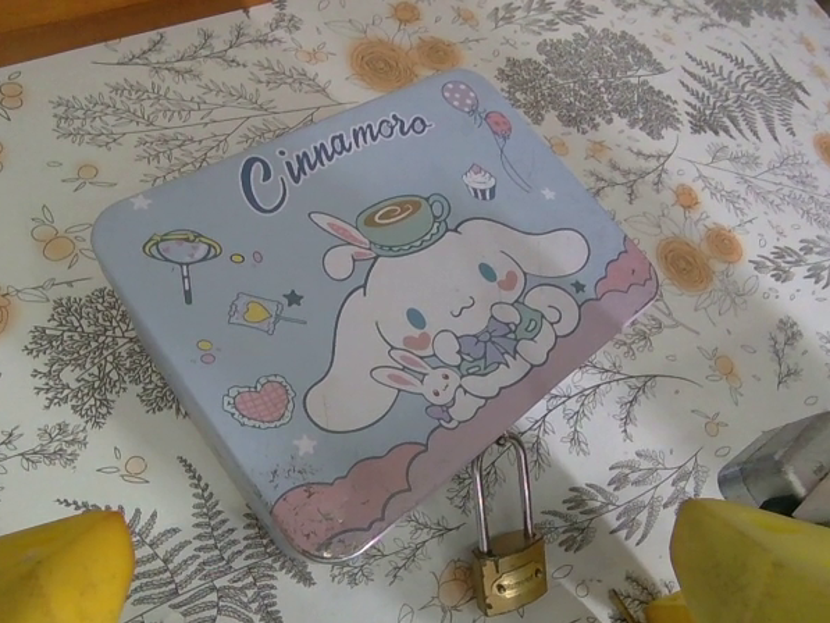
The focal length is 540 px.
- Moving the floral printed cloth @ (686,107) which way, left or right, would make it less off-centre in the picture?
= left
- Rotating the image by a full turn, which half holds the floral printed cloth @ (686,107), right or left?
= right
